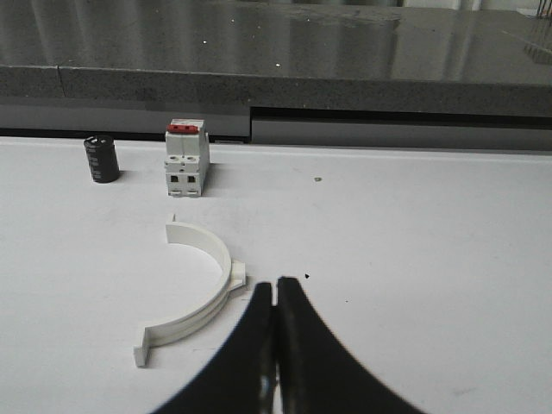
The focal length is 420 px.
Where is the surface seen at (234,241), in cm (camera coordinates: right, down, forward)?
(-3.7, 4.2, 40.1)

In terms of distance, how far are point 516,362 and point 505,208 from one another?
0.213 m

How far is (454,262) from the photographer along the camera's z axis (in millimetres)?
384

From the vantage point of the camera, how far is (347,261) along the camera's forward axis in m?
0.381

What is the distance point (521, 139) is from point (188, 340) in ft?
1.649

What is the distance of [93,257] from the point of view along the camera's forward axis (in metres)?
0.376

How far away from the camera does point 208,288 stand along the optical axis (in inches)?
13.72

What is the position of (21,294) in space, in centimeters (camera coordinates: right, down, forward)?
(-19.7, 7.6, 33.6)

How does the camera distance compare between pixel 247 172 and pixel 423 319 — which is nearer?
pixel 423 319

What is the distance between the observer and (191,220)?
428 millimetres

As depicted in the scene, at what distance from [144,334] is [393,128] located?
16.19 inches

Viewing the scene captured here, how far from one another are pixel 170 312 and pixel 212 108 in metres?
0.293

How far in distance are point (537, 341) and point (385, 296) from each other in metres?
0.110

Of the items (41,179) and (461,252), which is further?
(41,179)

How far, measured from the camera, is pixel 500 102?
525 mm

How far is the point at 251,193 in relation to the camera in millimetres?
474

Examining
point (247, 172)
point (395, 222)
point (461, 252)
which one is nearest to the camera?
point (461, 252)

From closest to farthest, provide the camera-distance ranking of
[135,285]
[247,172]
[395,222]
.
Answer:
[135,285], [395,222], [247,172]

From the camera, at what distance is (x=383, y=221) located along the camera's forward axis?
436 millimetres

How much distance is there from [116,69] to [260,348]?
0.508m

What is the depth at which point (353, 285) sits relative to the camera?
354mm

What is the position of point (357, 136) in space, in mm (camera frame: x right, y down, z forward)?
(113, -81, 568)
